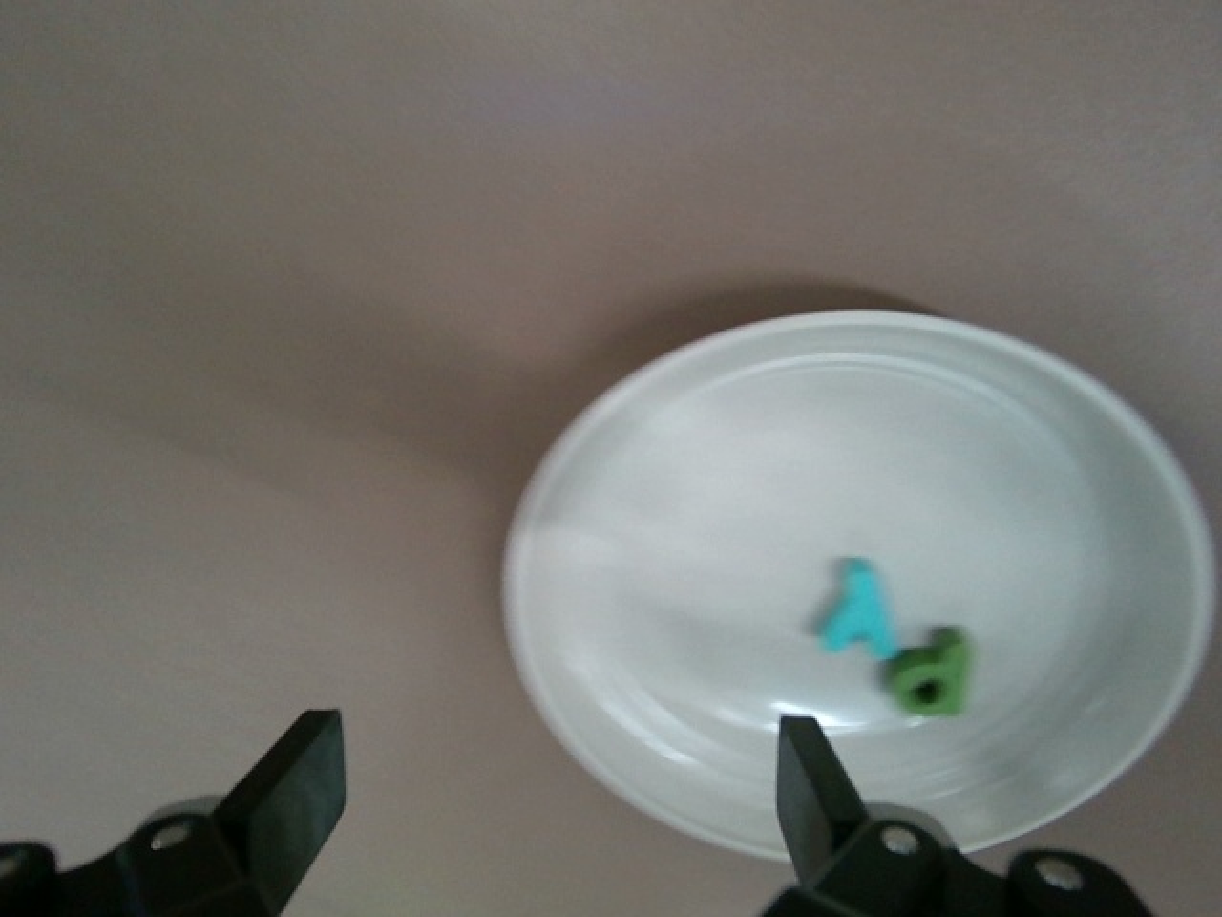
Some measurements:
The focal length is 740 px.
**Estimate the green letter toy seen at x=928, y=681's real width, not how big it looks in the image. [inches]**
1.0 in

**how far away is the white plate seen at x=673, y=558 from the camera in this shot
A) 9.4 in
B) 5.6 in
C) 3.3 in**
A

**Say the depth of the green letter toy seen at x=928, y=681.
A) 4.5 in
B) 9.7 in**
B

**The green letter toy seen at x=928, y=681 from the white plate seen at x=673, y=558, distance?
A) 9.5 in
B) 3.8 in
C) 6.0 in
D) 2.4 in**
B

